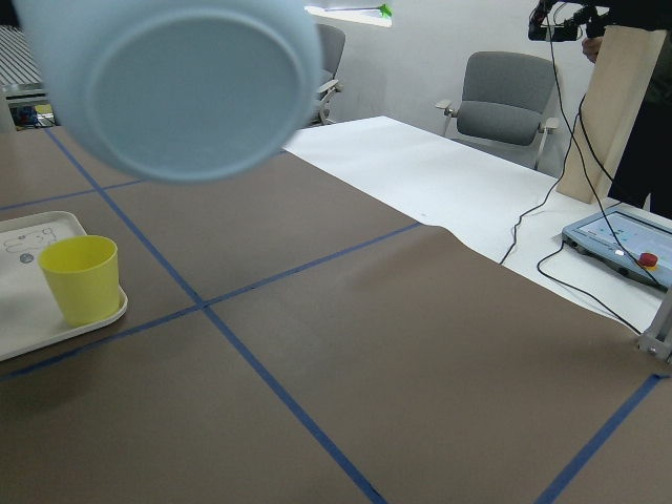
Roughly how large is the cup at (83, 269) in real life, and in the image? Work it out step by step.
Physical size ≈ 9.7 cm
Edge pixels: (70, 239), (106, 317)
Size in the image = √((106 − 70)² + (317 − 239)²) = 86 px
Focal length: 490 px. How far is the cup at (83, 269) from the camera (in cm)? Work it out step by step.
Distance from the camera = focal length × physical size / size in the image = 490 × 9.7 / 86 = 55.3 cm
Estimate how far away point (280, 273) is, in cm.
66.7
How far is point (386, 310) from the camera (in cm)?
61.1
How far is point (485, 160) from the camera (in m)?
1.426
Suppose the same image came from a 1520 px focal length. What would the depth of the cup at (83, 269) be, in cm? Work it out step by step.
Distance from the camera = focal length × physical size / size in the image = 1520 × 9.7 / 86 = 171.4 cm
